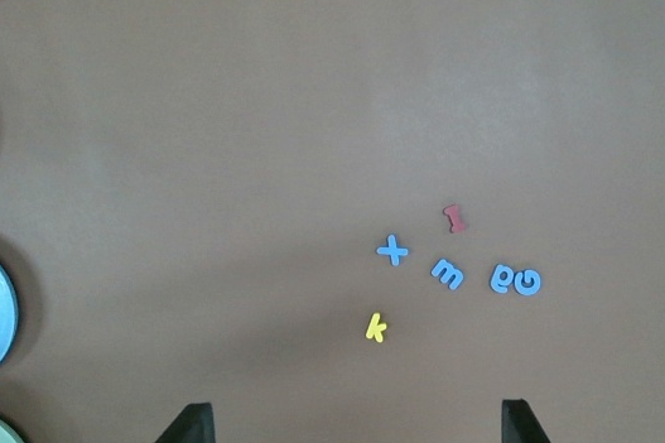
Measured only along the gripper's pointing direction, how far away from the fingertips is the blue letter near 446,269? roughly 42.6 centimeters
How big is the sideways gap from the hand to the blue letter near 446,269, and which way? right by 8.1 centimeters
